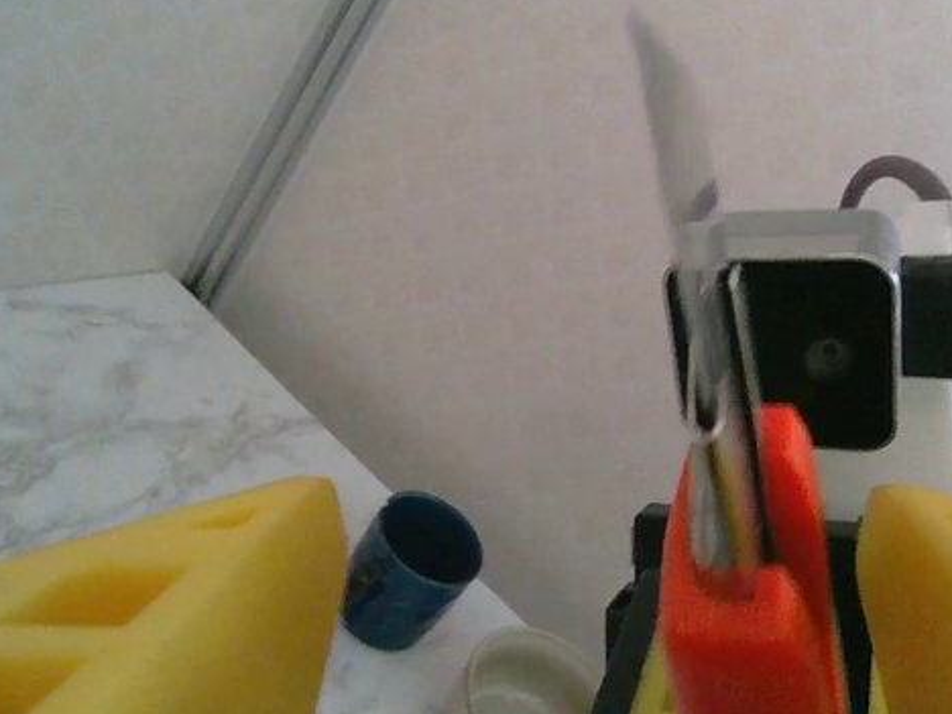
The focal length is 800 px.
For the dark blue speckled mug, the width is 3.2 in.
